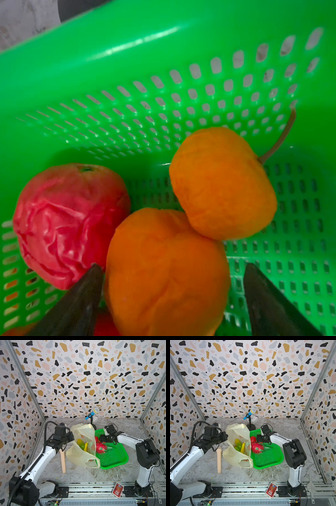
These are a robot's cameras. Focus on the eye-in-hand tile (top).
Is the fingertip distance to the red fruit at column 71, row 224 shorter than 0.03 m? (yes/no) No
